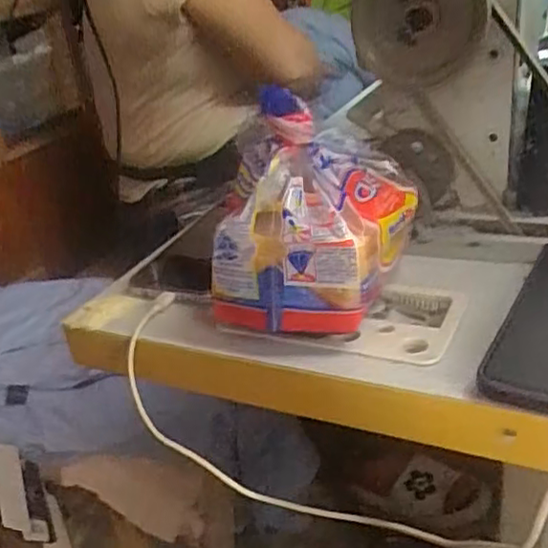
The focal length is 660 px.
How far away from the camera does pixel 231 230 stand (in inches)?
15.66

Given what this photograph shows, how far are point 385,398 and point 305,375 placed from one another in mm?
48

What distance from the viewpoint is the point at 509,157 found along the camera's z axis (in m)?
0.532

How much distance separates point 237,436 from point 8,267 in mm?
455

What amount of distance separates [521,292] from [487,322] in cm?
3.8

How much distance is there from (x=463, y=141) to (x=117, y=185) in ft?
1.920

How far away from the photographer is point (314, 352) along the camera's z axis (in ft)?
1.323

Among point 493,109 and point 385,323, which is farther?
point 493,109

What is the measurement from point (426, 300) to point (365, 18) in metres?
0.219

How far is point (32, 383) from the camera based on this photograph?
0.784 metres

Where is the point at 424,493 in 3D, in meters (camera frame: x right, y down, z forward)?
(0.238, 0.349, 1.037)

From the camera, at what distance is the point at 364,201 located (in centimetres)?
39.3

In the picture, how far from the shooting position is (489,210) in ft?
1.770

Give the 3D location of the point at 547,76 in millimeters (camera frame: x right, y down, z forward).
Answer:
(195, -140, 473)

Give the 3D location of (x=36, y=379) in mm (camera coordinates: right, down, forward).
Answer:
(-288, 128, 787)

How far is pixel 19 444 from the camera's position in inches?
29.31

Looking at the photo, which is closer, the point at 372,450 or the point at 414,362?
the point at 414,362

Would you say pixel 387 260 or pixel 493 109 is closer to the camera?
pixel 387 260

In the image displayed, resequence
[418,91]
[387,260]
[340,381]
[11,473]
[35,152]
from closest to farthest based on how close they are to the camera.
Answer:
[340,381], [387,260], [418,91], [11,473], [35,152]

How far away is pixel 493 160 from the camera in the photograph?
21.14 inches

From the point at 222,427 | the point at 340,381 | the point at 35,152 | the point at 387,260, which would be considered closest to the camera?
the point at 340,381

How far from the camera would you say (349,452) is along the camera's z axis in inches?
43.34
